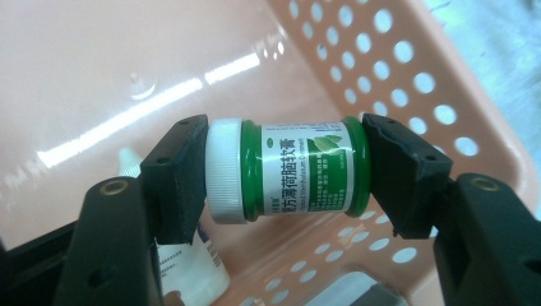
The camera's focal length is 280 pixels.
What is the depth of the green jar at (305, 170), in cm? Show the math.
Actual size ≈ 5.0 cm
Edge pixels: (205, 171), (369, 170)
Size in the image = √((369 − 205)² + (171 − 170)²) = 164 px
Depth = focal length × actual size / size in the image = 280 × 5.0 / 164 = 8.5 cm
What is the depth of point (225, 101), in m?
0.167
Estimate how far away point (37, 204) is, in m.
0.144
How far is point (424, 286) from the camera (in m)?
0.084
